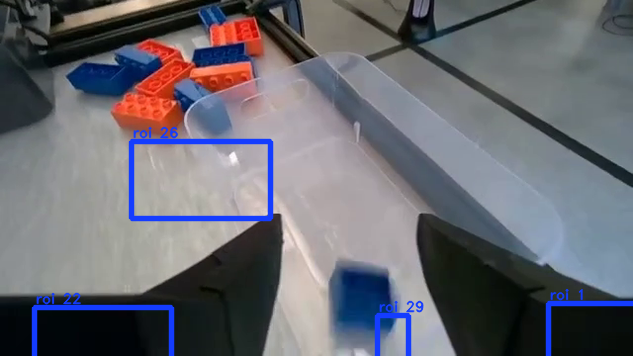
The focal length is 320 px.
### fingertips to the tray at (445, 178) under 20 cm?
Yes

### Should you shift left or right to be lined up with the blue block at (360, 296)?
Right

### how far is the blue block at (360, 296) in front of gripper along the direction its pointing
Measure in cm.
5.1 cm

